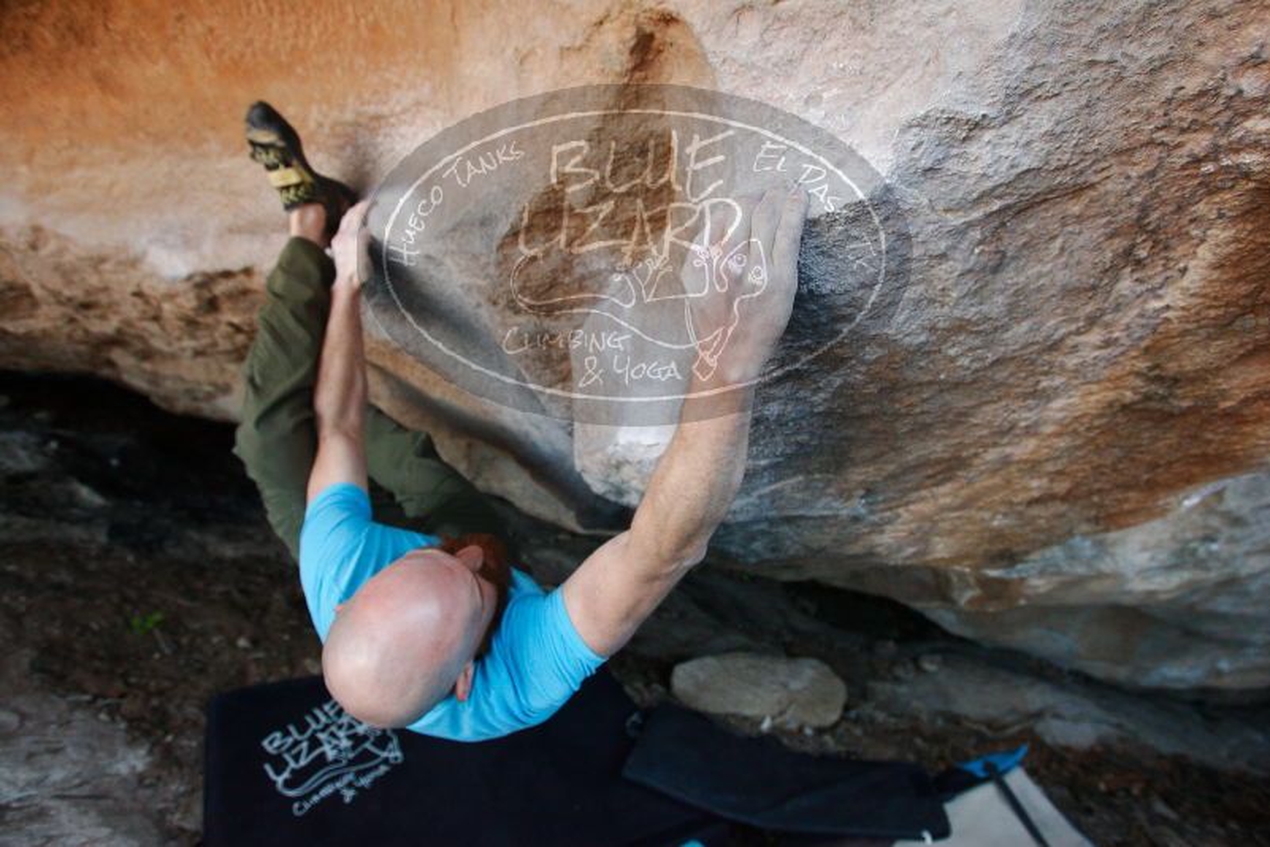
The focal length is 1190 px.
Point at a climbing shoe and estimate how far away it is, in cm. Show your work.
Pixel: (294, 165)
Endpoints: (248, 110), (338, 227)
Size in the image = √((338 - 248)² + (227 - 110)²) = 148 px
Actual size ≈ 24.0 cm
Depth = focal length × actual size / size in the image = 1190 × 24.0 / 148 = 193.0 cm
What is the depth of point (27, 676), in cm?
239.2
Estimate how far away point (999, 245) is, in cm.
154.1
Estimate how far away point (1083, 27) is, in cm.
136.0
